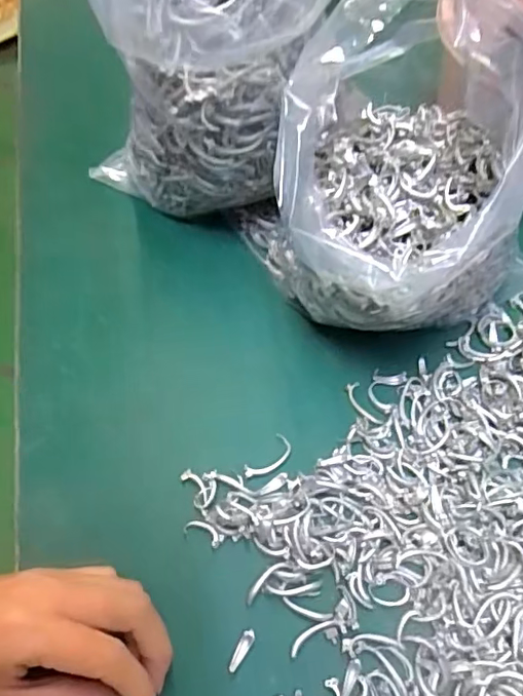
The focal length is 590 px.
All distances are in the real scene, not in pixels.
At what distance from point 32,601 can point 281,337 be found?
0.203 metres

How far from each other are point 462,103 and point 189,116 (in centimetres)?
15.3

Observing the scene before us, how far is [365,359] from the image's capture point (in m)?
0.358

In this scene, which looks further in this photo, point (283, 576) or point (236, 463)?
point (236, 463)

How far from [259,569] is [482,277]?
19.7 centimetres

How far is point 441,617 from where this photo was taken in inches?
10.75

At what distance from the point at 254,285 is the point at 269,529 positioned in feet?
0.517

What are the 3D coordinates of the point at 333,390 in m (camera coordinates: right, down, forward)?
(0.042, 0.026, 0.345)

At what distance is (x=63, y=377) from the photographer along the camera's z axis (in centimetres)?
34.7

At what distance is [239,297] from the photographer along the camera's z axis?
14.80 inches

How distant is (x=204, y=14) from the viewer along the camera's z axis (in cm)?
29.4

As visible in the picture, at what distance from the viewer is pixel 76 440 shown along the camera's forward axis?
325 millimetres

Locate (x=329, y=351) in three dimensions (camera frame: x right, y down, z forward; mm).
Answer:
(41, 4, 361)

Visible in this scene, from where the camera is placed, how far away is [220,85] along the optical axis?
0.997ft

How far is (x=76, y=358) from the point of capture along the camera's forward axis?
353 millimetres

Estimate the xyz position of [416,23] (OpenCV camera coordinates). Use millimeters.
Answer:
(77, -159, 319)

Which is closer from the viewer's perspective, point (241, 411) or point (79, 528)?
point (79, 528)

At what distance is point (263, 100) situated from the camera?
1.052 ft

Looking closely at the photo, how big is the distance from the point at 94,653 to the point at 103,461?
0.114 meters

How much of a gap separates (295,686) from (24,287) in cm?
27.9

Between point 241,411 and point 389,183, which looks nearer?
point 389,183
